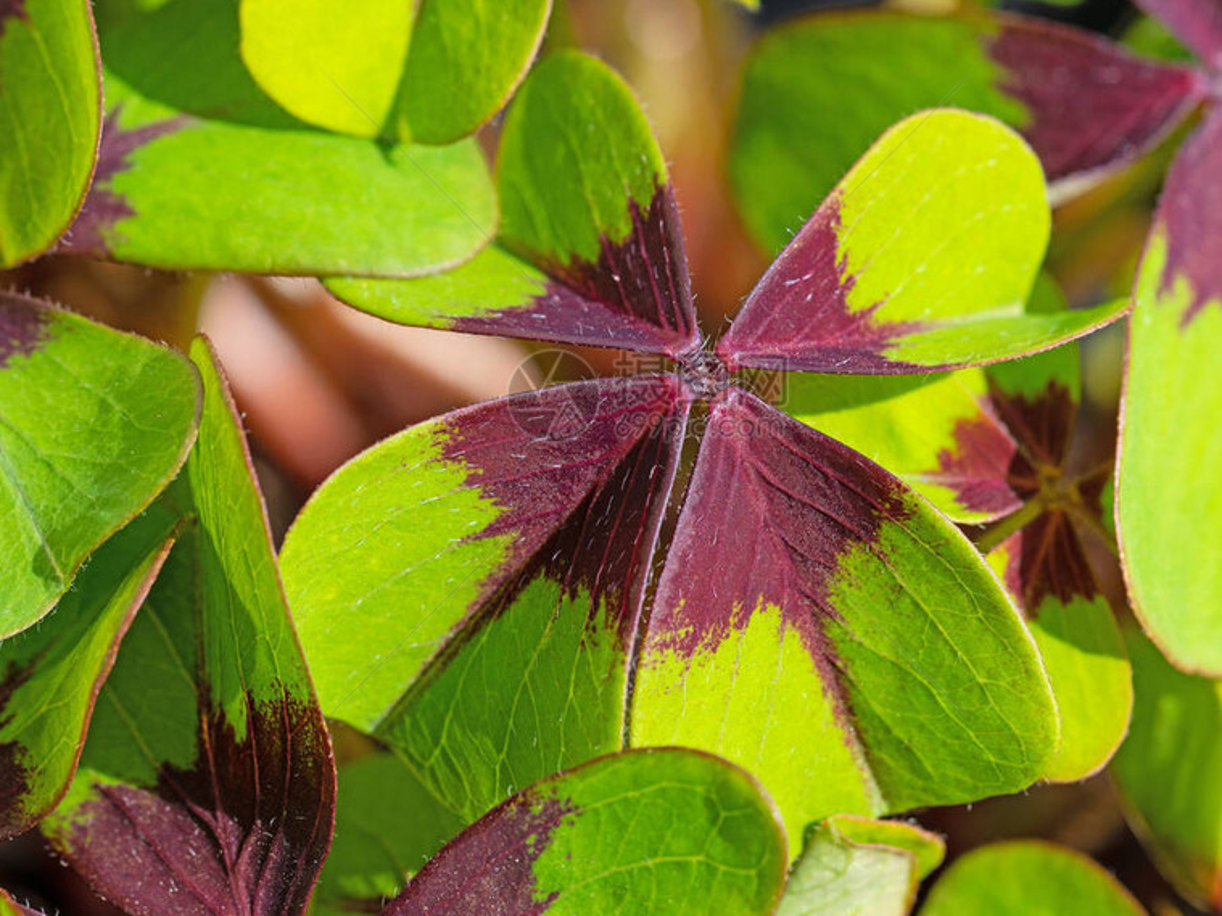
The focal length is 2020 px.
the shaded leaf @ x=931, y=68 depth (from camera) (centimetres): 11.6
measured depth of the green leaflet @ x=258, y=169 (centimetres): 10.3
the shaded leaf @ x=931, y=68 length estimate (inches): 1.1
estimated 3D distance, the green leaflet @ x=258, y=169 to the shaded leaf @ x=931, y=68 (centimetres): 3.9
